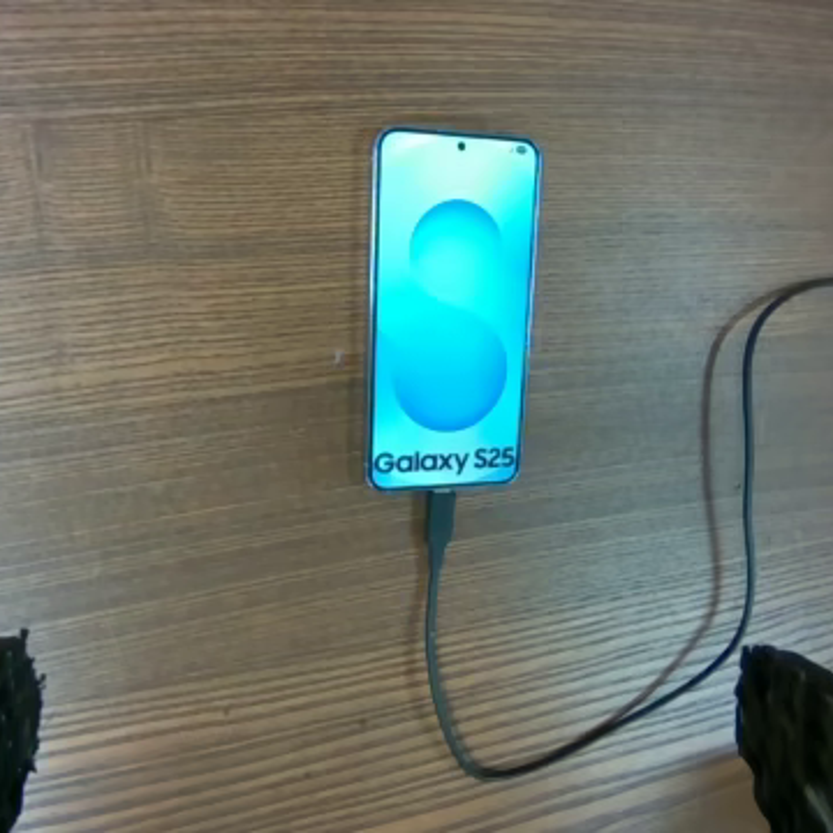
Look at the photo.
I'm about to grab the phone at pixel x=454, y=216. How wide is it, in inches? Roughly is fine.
Maybe 3 in.
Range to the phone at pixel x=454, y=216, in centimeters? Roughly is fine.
Depth: 30 cm.
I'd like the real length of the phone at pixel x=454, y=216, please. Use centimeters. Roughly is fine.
Roughly 14 cm at its longest.
